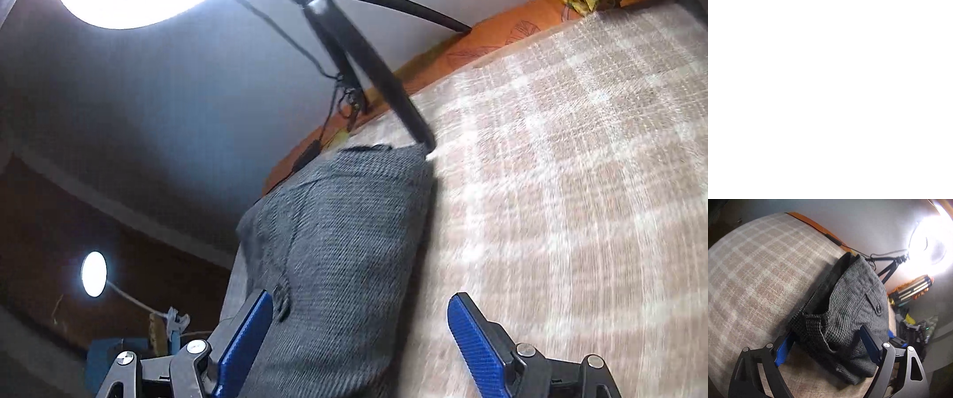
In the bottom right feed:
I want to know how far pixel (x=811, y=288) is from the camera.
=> 16 centimetres
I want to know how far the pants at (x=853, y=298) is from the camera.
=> 14 centimetres
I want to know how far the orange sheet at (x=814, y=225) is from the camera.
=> 27 centimetres
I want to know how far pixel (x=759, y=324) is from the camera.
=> 9 centimetres
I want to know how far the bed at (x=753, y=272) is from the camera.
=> 10 centimetres
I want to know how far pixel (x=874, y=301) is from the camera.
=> 17 centimetres
